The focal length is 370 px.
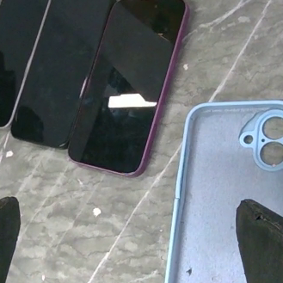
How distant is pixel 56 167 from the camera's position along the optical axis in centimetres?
31.6

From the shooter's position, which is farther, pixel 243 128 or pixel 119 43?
pixel 119 43

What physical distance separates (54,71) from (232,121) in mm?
168

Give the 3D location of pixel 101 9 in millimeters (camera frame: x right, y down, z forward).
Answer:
(-35, -115, 332)

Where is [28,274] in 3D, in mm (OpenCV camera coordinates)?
(-91, 108, 297)

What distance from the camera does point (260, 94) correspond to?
0.261 m

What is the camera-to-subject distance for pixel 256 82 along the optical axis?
26.4 centimetres

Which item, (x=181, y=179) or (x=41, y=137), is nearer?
(x=181, y=179)

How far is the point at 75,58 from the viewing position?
0.330 meters

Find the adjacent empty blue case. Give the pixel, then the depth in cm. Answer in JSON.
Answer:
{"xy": [222, 214], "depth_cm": 24.6}

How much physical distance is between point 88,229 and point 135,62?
0.137 meters

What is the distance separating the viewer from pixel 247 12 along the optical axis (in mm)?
283

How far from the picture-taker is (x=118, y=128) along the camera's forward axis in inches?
11.50

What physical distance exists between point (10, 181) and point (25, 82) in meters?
0.093

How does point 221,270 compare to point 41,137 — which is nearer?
point 221,270

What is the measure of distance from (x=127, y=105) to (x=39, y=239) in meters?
0.131

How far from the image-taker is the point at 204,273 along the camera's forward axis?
0.785 feet

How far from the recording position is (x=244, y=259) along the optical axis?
5.35 inches
